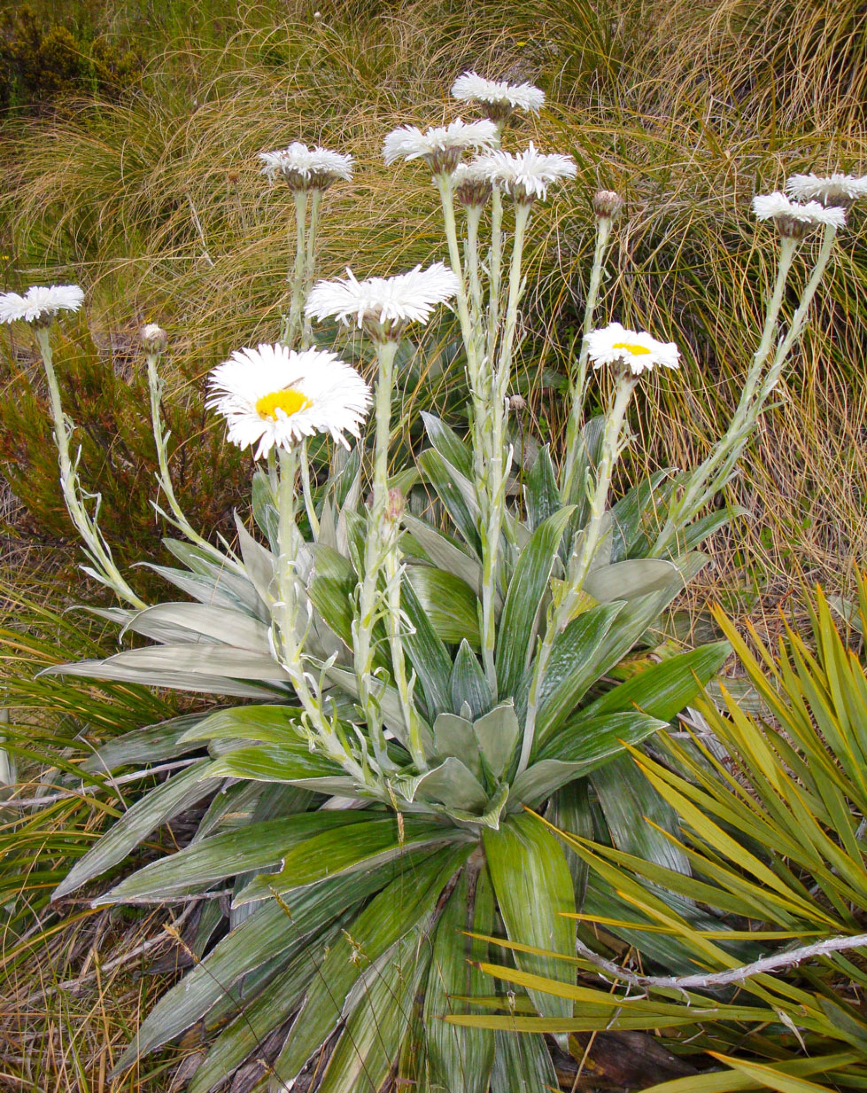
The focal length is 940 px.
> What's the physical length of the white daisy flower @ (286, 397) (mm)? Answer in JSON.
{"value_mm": 77}
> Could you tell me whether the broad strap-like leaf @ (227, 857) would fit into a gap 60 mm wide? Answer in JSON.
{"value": true}
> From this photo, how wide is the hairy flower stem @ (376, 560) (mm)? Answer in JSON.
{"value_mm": 9}
